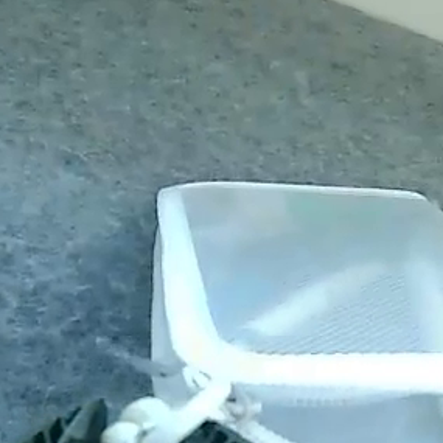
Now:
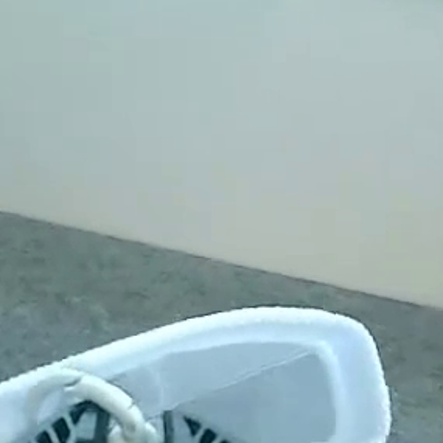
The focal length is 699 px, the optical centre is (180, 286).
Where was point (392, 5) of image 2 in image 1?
out of view
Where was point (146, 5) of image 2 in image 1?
out of view
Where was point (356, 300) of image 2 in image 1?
out of view
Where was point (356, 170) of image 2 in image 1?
out of view
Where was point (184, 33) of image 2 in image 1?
out of view
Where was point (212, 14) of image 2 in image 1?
out of view
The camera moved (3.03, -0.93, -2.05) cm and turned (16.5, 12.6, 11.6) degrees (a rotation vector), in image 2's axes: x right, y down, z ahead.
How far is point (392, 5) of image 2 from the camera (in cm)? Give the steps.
In image 1: out of view, so can't triangulate
Depth ≈ 41.3 cm
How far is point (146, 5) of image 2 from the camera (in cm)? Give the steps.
In image 1: out of view, so can't triangulate
Depth ≈ 43.2 cm
